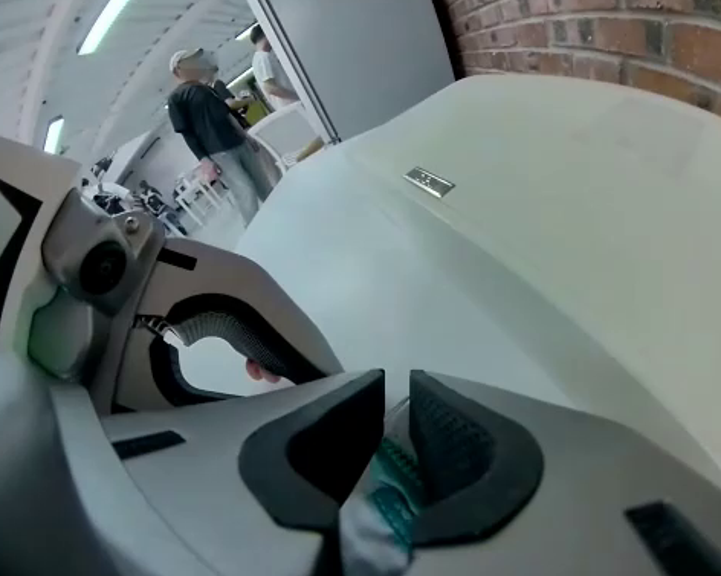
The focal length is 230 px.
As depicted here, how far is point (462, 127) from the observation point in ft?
0.417

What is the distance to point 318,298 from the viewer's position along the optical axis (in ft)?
0.640

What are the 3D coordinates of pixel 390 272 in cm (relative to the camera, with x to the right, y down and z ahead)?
(2.2, -1.1, 17.2)

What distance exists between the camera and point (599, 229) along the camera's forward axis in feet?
0.164

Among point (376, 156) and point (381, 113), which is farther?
point (381, 113)

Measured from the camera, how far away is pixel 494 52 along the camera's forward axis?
34.8 cm

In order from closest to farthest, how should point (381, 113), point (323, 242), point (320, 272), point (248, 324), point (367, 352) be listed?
1. point (248, 324)
2. point (367, 352)
3. point (320, 272)
4. point (323, 242)
5. point (381, 113)

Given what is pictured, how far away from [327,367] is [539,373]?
10.3 cm

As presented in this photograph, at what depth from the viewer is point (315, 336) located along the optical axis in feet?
0.395

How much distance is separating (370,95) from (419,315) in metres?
0.859

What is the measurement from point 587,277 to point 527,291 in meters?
0.019

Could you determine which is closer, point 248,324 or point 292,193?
point 248,324

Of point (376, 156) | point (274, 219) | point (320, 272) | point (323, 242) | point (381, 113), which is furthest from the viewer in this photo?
point (381, 113)

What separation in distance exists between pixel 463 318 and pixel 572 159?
0.100 m

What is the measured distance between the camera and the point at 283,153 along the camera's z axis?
139.0 centimetres

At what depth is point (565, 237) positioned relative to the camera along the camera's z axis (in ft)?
0.186

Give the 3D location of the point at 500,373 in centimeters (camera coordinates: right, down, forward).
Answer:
(6.5, 4.3, 9.6)

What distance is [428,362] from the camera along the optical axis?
0.118 metres

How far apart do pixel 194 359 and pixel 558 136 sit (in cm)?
36.5

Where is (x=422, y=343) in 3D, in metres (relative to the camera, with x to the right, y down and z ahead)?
(0.034, 0.032, 0.127)

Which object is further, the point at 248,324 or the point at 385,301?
the point at 385,301

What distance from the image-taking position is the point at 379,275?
0.176m

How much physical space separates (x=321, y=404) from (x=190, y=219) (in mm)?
4691
